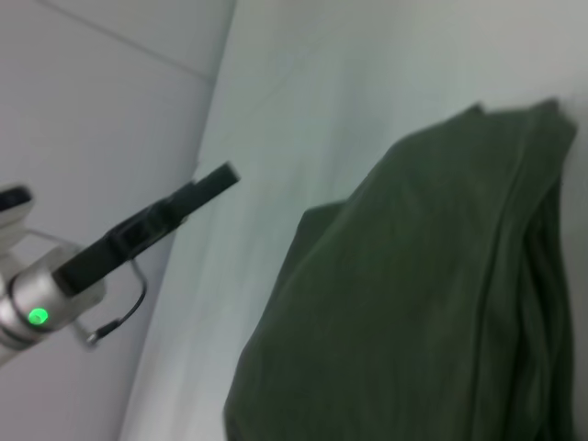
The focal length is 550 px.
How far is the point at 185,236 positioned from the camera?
0.91 metres

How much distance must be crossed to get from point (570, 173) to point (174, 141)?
0.87 metres

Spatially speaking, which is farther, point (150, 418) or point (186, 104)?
point (186, 104)

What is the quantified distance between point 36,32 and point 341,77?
2.173ft

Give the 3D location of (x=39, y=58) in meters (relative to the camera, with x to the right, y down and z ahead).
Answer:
(-0.442, -0.280, 0.955)

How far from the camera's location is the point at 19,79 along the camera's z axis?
36.80 inches

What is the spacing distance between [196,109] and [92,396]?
54.7 centimetres

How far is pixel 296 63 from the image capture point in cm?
68.6

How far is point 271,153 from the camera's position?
66.4 cm

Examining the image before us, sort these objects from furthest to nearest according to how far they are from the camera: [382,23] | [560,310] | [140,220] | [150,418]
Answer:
[150,418], [382,23], [140,220], [560,310]

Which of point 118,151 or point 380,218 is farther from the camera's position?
point 118,151

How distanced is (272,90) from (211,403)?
40.1cm

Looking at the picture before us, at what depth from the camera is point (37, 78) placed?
0.95 m

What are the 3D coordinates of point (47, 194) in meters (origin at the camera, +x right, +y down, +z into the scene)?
(-0.418, -0.048, 0.932)

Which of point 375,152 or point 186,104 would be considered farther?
point 186,104

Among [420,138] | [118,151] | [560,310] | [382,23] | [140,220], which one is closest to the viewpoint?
[560,310]

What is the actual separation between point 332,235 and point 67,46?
0.84 m

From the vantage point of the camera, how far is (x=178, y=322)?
0.78 m

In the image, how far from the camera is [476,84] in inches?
14.21

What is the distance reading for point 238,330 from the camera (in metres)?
0.58

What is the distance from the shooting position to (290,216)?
1.816 ft

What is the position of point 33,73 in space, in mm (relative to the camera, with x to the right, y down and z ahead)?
(-447, -251, 947)

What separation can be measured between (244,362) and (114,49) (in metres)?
0.84
